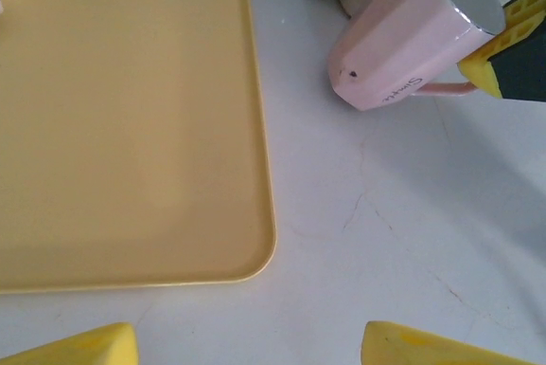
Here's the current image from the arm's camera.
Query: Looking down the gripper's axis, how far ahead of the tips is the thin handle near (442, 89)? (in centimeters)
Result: 25
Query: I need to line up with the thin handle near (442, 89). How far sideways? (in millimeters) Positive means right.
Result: +164
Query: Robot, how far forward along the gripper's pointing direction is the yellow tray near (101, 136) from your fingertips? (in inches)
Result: 7
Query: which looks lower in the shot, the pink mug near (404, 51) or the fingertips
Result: the fingertips
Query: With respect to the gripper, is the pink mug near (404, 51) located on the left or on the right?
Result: right
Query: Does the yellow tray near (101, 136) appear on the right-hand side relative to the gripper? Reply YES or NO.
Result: NO
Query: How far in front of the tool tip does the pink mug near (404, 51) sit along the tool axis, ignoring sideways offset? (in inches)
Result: 8
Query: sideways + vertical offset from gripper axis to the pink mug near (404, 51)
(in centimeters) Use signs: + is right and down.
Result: [+11, -6]
